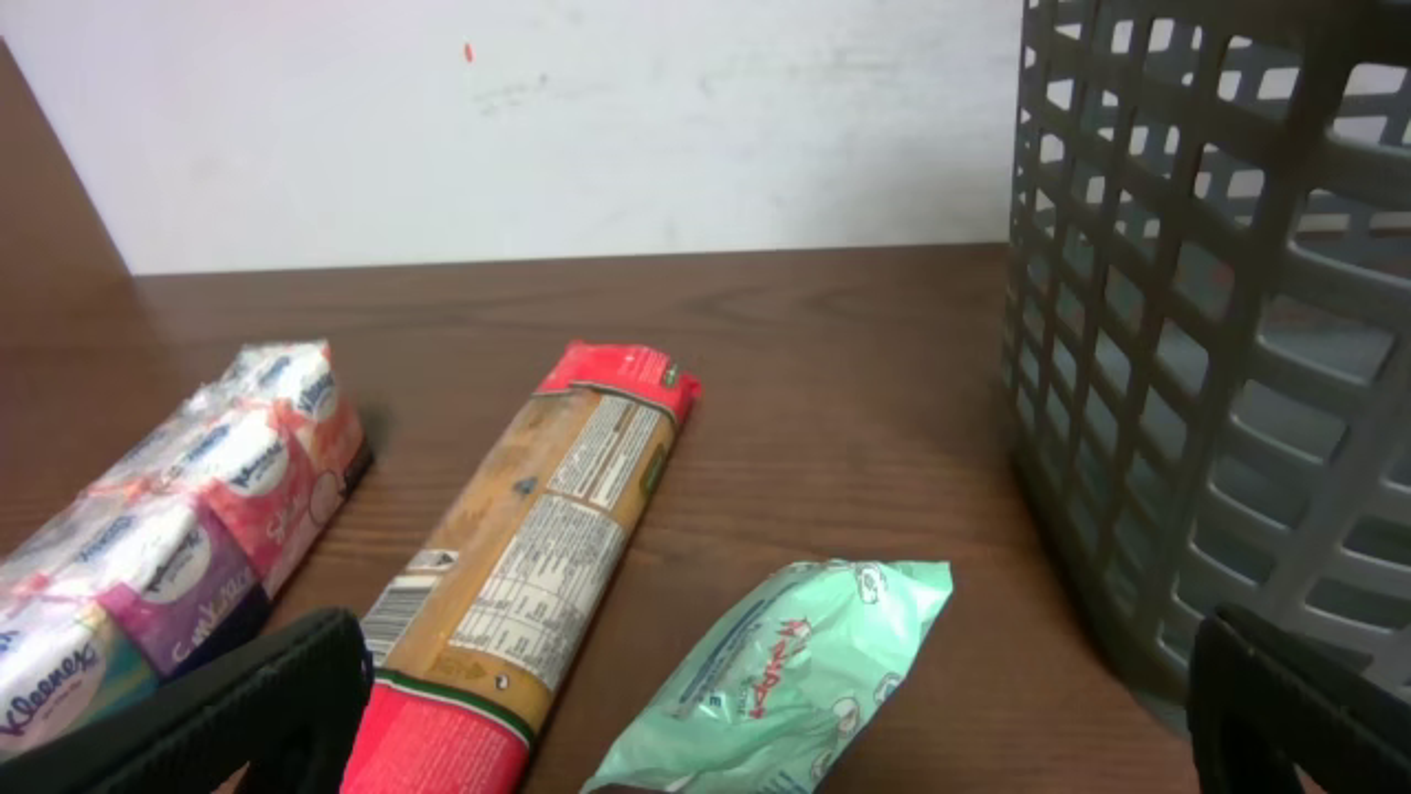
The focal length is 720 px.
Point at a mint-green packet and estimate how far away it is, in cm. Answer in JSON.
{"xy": [781, 684], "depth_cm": 22.1}
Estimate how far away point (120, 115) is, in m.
0.566
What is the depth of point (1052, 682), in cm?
26.7
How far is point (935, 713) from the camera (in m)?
0.261
